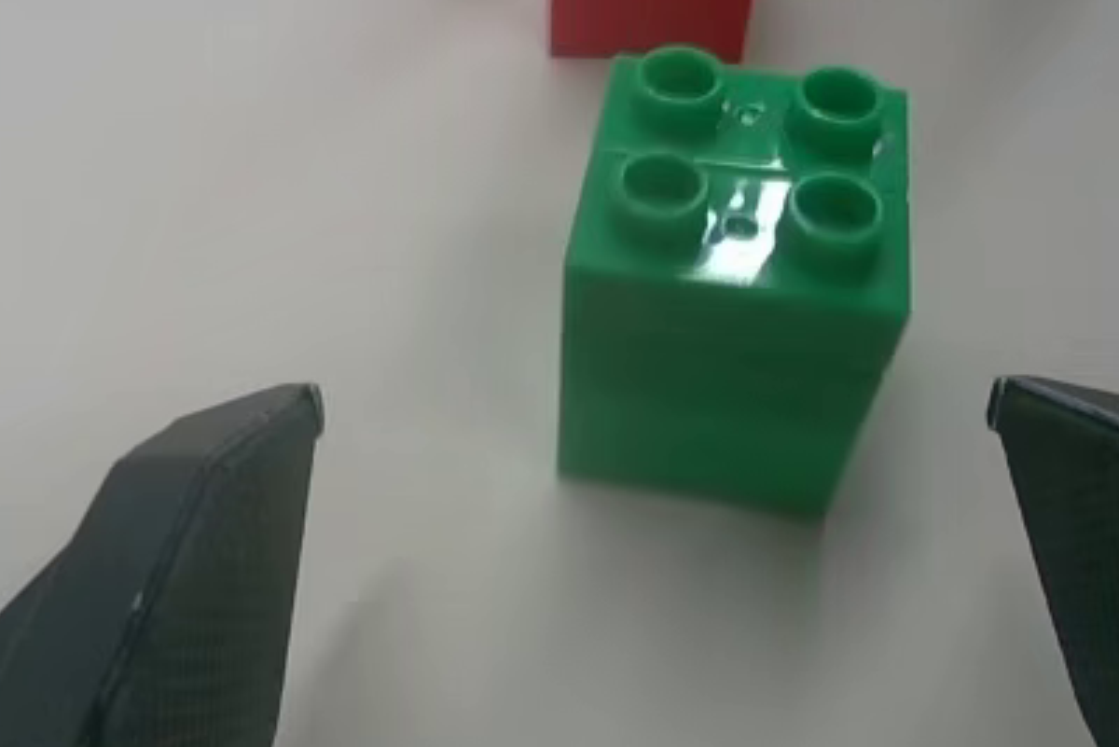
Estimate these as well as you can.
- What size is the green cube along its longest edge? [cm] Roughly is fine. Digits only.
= 5
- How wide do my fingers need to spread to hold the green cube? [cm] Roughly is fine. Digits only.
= 3
